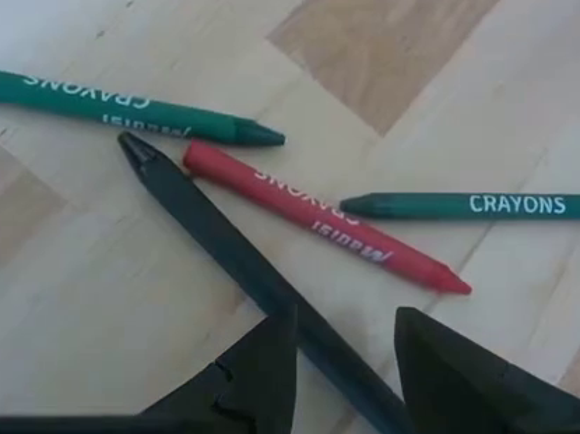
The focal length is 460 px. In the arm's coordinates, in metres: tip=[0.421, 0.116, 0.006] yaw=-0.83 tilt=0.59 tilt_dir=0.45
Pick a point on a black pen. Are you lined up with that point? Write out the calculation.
Black pen: at (263, 288)
Spot straight below the gripper: (335, 324)
Error right in the image ≈ -0.019 m
Error up in the image ≈ 0.009 m
Image right, in the arm's axes = (cos(yaw), sin(yaw)) = (cos(-0.83), sin(-0.83)) = (0.675, -0.738)
Image up, in the arm's axes = (-sin(yaw), cos(yaw)) = (0.738, 0.675)
Move = error right × image right + error up × image up = -0.019 × (0.675, -0.738) + 0.009 × (0.738, 0.675) = (-0.006, 0.020) m
Goal = tip + move = (0.421, 0.116) + (-0.006, 0.020) = (0.415, 0.136) m
Distance to move = √((-0.006)² + 0.020²) = 0.021 m
Lined up (within 0.02 m)? 0.021 ≥ 0.02, so no
